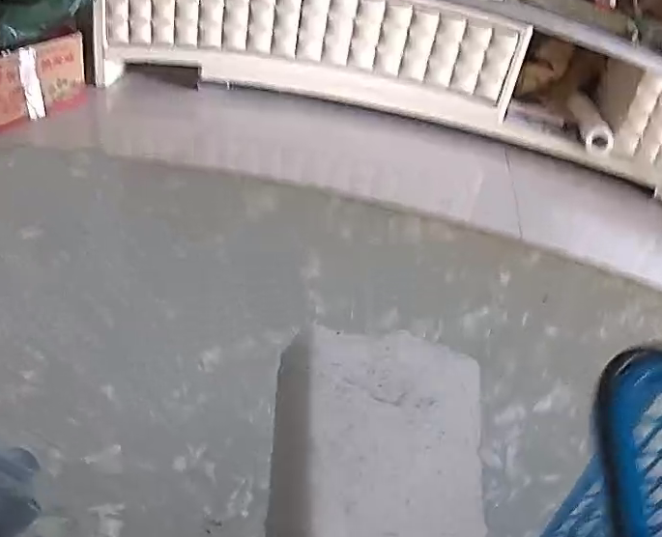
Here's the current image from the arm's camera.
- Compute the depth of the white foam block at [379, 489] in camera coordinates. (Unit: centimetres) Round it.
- 12 centimetres
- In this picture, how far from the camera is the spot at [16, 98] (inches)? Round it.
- 53 inches
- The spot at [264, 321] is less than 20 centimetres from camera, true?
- no
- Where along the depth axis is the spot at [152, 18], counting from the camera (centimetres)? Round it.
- 148 centimetres
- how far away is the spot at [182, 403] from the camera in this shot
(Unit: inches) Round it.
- 12 inches
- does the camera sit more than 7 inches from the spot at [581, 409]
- yes
